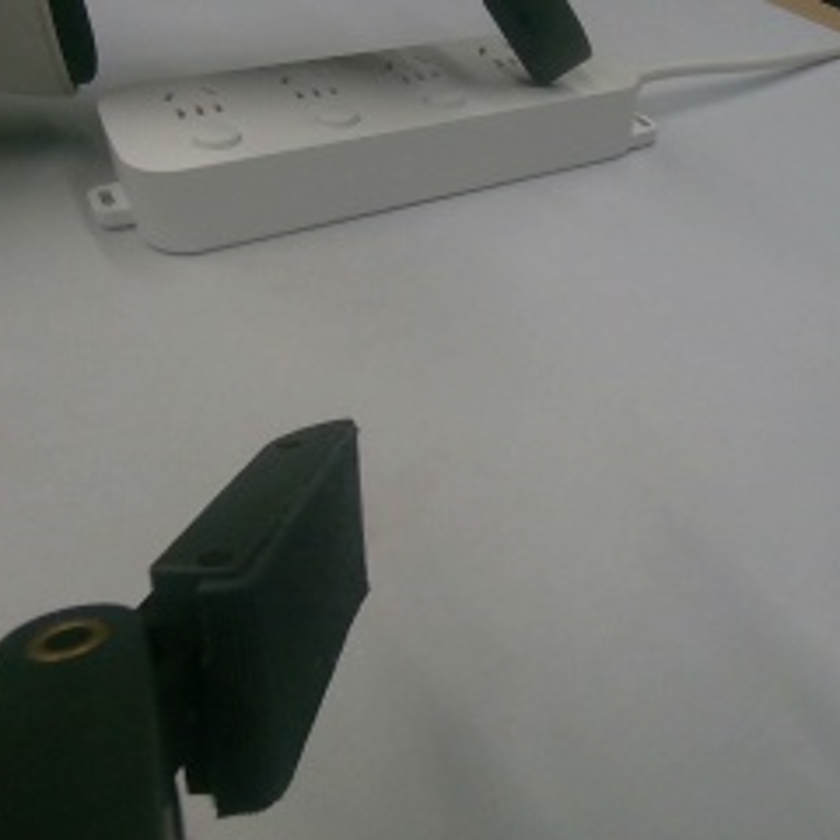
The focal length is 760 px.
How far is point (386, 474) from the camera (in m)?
0.20
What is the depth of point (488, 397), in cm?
22.3
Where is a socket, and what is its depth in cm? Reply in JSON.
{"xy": [264, 148], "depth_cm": 25.1}
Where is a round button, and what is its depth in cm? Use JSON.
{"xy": [218, 134], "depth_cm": 25.4}
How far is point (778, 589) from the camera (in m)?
0.18
